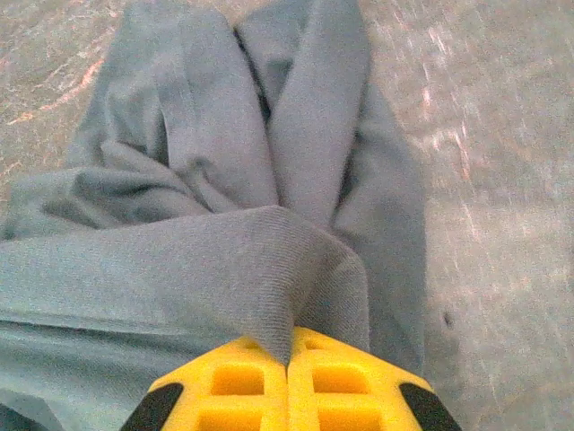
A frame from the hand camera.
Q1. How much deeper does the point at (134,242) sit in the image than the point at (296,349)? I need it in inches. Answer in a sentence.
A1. The gap is 1.0 inches.

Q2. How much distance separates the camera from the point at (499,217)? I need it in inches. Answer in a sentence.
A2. The point at (499,217) sits about 7.3 inches away.

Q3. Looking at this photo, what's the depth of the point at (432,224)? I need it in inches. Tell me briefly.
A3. Looks like 7.7 inches.

